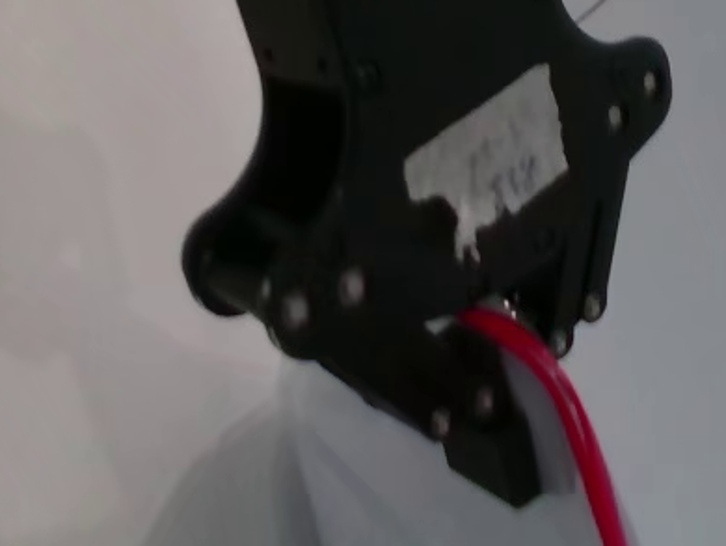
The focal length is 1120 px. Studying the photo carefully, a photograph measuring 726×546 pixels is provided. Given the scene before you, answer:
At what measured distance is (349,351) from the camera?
16.9cm

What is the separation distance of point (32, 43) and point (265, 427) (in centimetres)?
14.0

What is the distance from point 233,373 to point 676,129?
210 millimetres

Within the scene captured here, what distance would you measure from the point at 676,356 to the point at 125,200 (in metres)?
0.213

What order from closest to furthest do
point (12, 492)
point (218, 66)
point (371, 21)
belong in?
point (371, 21) < point (12, 492) < point (218, 66)

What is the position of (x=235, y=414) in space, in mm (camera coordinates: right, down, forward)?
(-39, 43, 353)

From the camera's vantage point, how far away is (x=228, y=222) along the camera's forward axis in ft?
0.567

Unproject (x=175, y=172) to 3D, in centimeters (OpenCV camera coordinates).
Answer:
(-6.0, -3.3, 36.9)

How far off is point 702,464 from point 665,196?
108 millimetres

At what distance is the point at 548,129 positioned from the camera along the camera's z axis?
17.4 cm

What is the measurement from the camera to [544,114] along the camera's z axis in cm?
17.3

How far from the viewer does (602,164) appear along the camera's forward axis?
0.606 feet

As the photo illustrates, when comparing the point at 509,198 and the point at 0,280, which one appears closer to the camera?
the point at 509,198

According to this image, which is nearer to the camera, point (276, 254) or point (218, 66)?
point (276, 254)

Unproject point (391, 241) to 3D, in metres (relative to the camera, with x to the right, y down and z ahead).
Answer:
(0.004, -0.005, 0.164)

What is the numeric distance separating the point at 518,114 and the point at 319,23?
3.8cm

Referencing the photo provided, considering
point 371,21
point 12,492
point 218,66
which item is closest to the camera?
point 371,21

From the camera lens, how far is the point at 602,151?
18.4 centimetres

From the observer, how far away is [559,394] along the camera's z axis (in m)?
0.185

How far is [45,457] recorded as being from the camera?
32.3cm

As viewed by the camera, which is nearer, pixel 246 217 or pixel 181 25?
pixel 246 217

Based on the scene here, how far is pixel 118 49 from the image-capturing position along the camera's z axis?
14.76 inches

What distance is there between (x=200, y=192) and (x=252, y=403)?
0.071 metres
